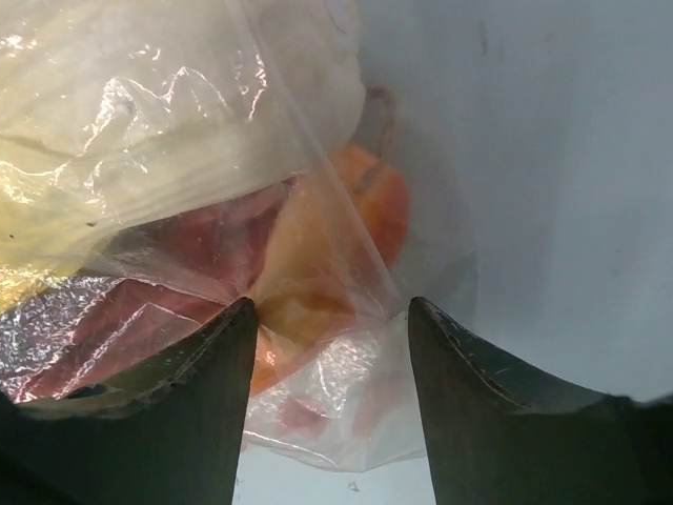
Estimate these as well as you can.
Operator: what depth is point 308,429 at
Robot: About 16.3cm
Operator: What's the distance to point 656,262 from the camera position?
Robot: About 12.4cm
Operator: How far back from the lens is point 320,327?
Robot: About 14.3cm
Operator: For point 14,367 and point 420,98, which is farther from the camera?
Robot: Point 14,367
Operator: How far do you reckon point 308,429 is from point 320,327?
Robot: About 4.5cm
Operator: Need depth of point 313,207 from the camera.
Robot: About 13.6cm
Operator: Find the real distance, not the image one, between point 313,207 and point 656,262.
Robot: About 9.7cm
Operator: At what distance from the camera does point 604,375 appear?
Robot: About 13.4cm
